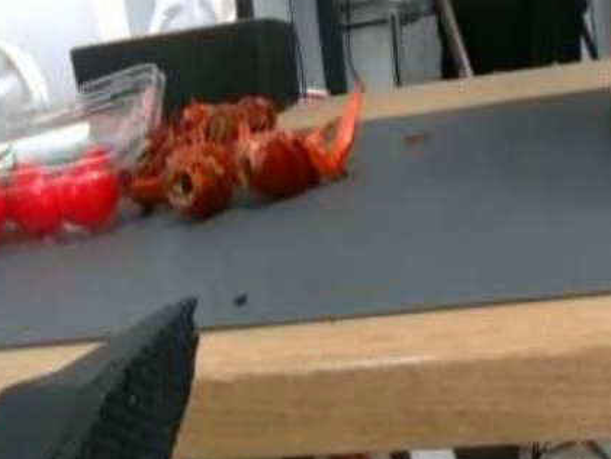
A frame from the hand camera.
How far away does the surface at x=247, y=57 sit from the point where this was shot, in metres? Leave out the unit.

0.800

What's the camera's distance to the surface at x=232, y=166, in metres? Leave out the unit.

0.396

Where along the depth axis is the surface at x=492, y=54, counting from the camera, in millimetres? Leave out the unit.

2686

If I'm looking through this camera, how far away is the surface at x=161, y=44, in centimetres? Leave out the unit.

81.9

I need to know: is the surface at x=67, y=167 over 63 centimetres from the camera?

no

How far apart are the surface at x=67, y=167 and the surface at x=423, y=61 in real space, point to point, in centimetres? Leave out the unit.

209.4

